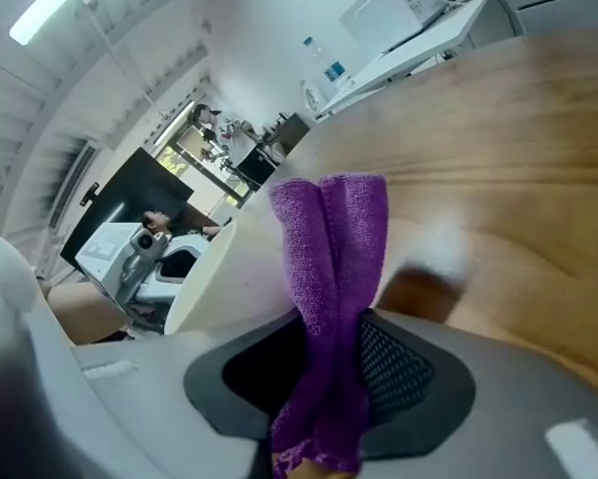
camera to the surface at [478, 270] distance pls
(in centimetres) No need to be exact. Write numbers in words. Eight centimetres.
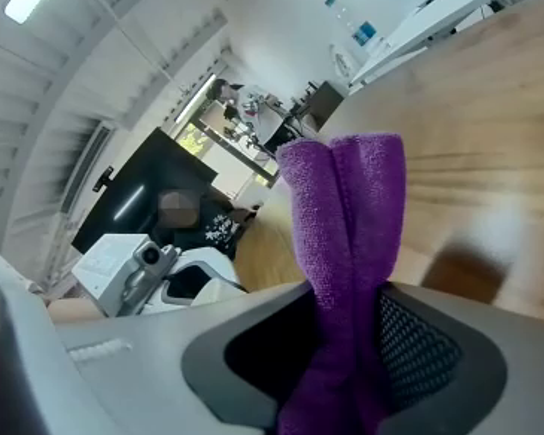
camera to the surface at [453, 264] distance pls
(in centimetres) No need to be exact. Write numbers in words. Ten centimetres.
